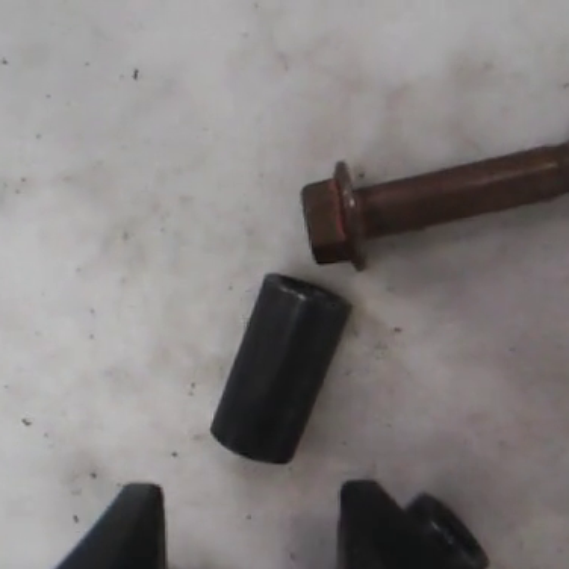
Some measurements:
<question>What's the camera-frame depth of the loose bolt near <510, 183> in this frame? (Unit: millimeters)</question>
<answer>130 millimeters</answer>
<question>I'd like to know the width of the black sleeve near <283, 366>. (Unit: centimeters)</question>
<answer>1.7 centimeters</answer>
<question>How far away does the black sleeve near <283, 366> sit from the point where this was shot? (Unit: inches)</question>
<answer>5.4 inches</answer>
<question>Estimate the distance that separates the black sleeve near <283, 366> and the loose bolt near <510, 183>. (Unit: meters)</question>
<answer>0.052 meters</answer>
